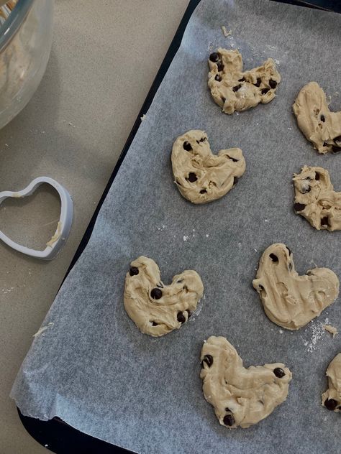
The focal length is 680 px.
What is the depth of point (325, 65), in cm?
57.1
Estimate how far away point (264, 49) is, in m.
0.57
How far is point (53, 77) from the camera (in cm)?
57.9
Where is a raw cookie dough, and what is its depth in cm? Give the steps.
Position in the image: (240, 385)
Edge pixels: (201, 357), (274, 409)
Span in pixels = √((274 − 201)² + (409 − 357)²) = 90 px
Physical span ≈ 6.6 cm
Depth = focal length × physical span / span in pixels = 680 × 6.6 / 90 = 49.9 cm
